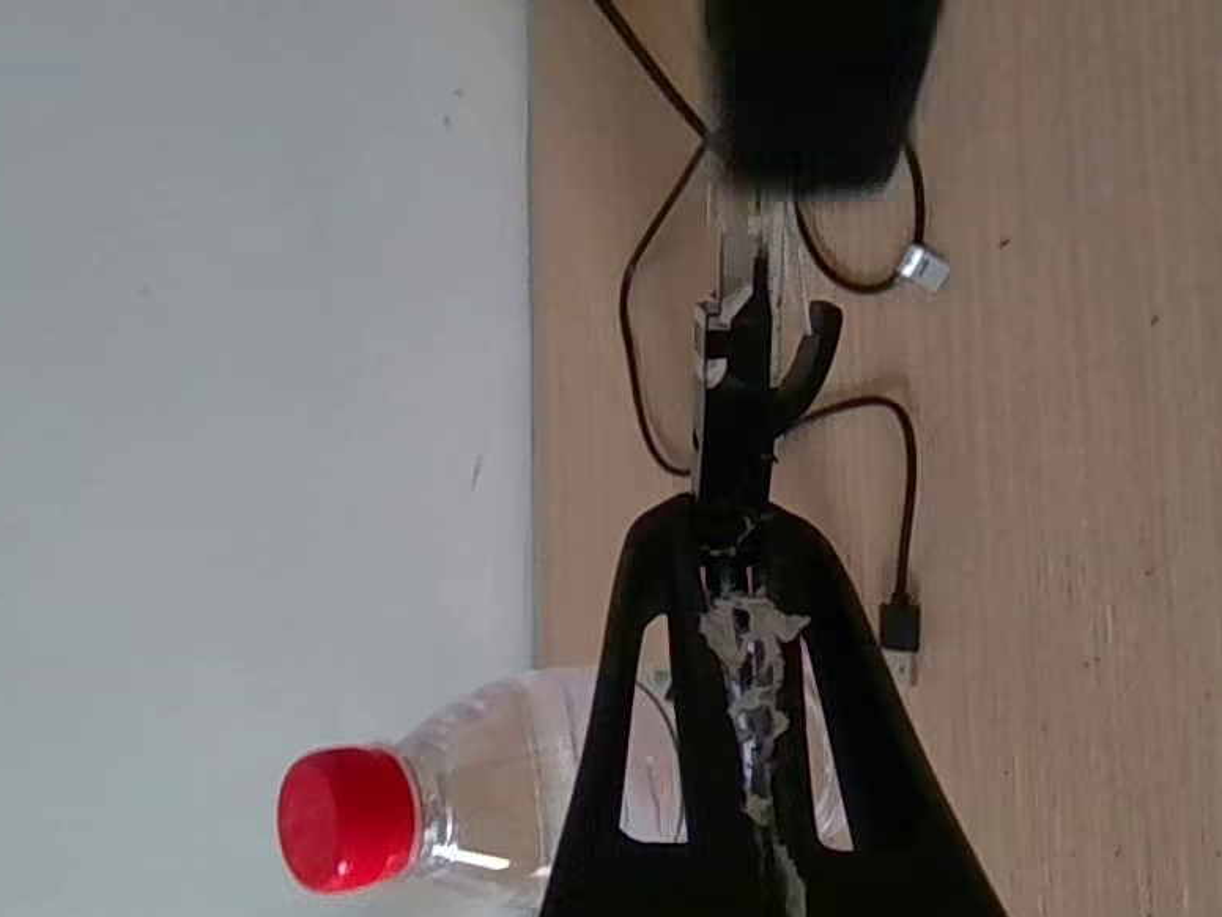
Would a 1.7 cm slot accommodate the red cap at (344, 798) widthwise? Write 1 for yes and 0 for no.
0

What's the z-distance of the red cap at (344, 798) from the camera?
233 mm.

